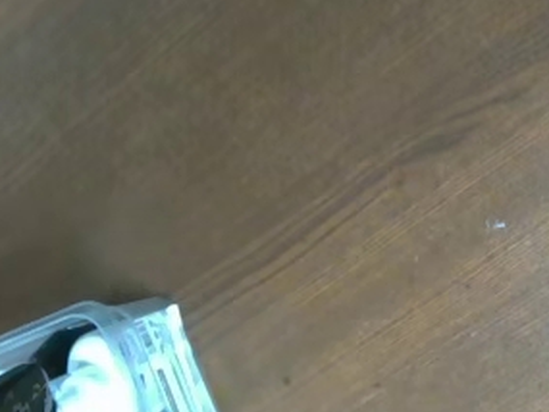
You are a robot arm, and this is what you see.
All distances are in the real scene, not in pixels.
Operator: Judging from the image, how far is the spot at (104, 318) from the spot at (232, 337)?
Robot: 104 millimetres
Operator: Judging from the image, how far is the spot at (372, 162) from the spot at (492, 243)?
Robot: 94 millimetres
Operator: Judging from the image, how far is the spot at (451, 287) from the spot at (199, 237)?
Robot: 179 millimetres
